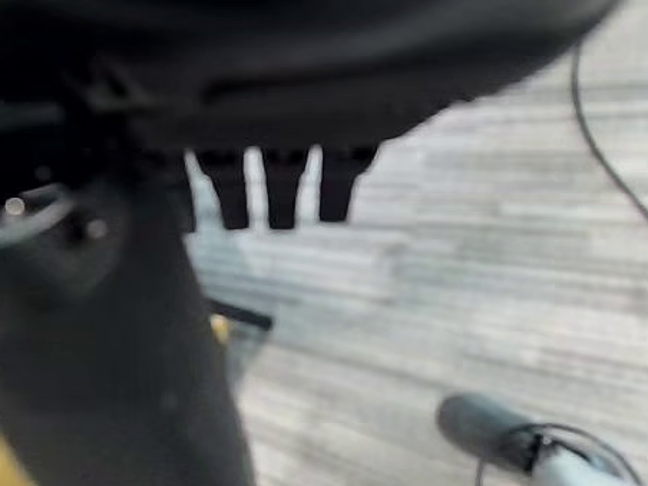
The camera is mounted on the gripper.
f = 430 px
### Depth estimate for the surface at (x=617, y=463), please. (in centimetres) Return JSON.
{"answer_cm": 51.2}

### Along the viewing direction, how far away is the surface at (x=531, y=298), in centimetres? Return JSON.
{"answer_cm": 58.2}

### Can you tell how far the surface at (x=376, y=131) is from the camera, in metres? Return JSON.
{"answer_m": 0.069}

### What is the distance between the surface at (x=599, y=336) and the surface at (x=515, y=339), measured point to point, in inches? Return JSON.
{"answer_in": 3.5}

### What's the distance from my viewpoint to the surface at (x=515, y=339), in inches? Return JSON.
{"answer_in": 22.7}

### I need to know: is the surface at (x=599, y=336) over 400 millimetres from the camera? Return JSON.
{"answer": true}

